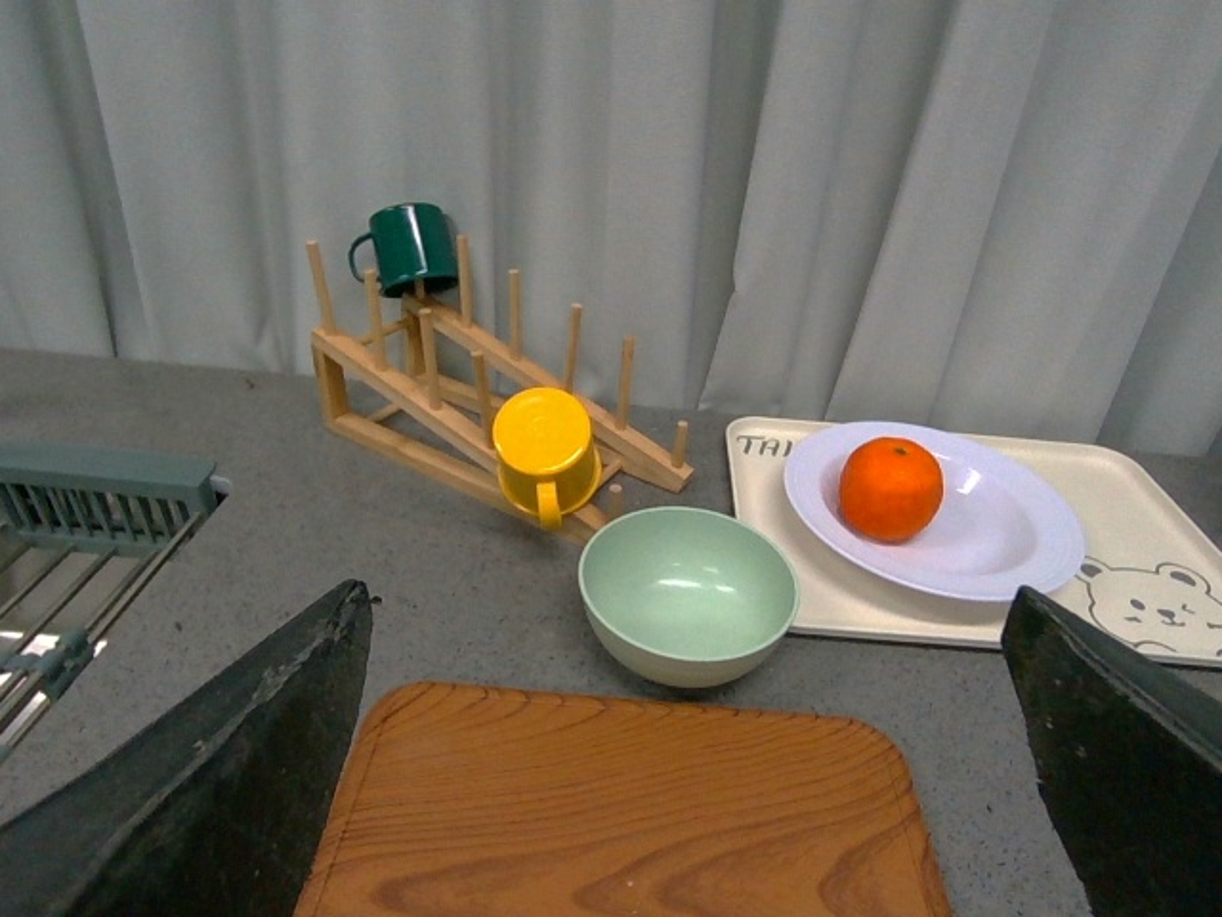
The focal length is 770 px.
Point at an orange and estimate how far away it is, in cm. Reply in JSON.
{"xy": [888, 476], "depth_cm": 55.9}
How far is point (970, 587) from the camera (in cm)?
54.5
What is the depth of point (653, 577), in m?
0.53
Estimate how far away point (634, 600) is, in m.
0.52
